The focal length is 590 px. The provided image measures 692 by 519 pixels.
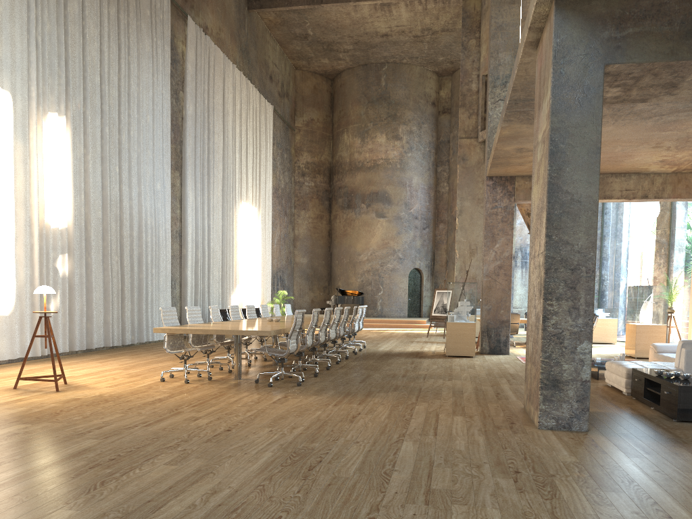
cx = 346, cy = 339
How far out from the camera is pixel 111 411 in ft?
19.8

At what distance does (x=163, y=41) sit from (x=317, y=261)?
1445 centimetres

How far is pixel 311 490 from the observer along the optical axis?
3659 millimetres

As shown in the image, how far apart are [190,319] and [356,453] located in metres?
5.27

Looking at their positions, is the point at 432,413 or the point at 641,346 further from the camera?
the point at 641,346

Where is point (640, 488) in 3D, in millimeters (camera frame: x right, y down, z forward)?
(1880, 950, 3785)

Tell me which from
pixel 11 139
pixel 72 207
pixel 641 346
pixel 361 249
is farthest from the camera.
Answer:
pixel 361 249

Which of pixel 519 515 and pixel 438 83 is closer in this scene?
pixel 519 515

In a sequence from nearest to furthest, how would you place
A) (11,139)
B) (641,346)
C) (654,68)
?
(654,68), (11,139), (641,346)

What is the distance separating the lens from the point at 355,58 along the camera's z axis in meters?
25.7

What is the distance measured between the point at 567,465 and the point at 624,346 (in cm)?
1323

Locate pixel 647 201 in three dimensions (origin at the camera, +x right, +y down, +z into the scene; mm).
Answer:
(6325, -2915, 12477)

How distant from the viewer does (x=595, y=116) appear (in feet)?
17.2

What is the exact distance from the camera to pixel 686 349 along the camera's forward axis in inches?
291

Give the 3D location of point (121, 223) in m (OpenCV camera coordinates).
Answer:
(-4.91, -2.55, 13.01)

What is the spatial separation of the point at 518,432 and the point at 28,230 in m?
8.96

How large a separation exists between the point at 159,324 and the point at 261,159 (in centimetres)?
960

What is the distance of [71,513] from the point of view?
127 inches

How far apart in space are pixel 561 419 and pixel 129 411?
13.9 ft

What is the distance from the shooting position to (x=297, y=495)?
356cm

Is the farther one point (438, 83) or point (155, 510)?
point (438, 83)

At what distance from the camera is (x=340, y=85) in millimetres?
27376

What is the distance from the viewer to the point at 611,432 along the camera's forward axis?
540 centimetres
